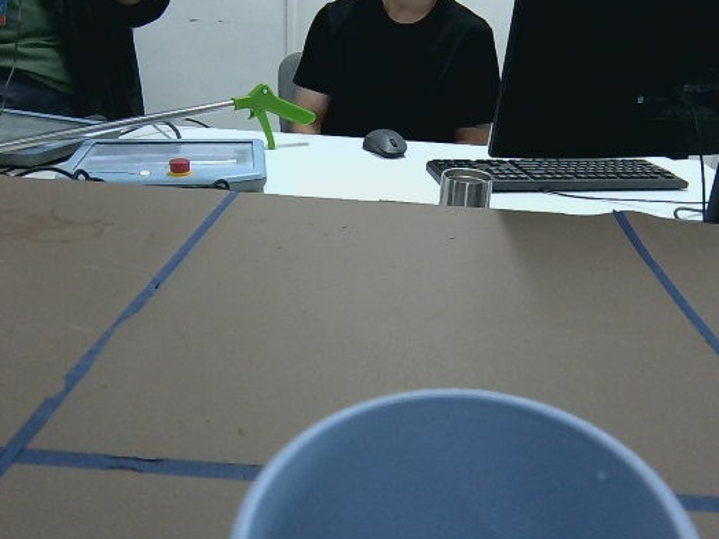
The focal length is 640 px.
Q: Out of the spot at (x=283, y=267) and the spot at (x=708, y=107), which is closer in?
A: The spot at (x=283, y=267).
Q: Report the depth value at the spot at (x=154, y=239).
A: 0.554 metres.
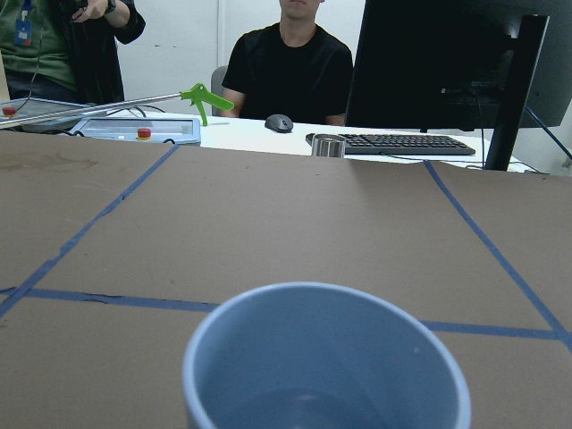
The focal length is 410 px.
Q: Out of the spot at (x=423, y=399) and the spot at (x=167, y=128), which is closer in?
A: The spot at (x=423, y=399).
Q: Report the depth value at the spot at (x=31, y=79).
A: 1.477 metres.
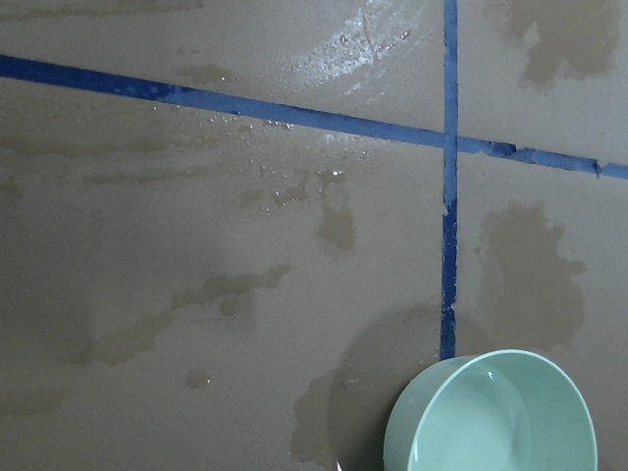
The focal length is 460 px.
Q: Out of the spot at (x=448, y=90) and the spot at (x=309, y=267), which is closer in?
A: The spot at (x=309, y=267).
Q: Report the depth value at the spot at (x=263, y=237).
A: 0.239 metres.
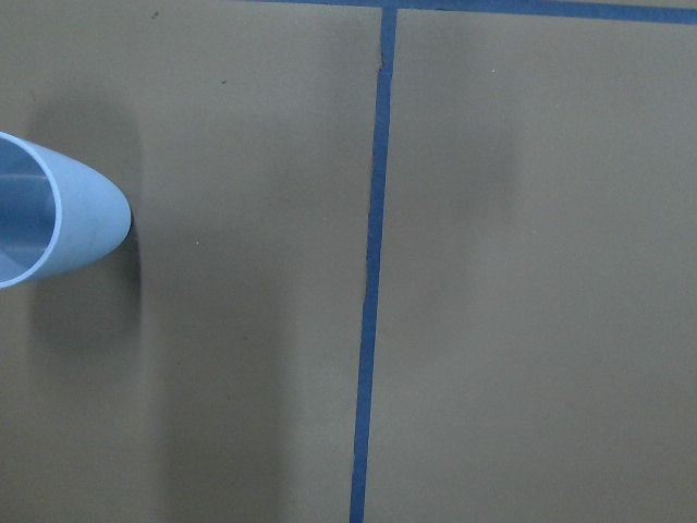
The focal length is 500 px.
Q: Report the depth value at the spot at (x=575, y=232).
A: 0.345 metres.
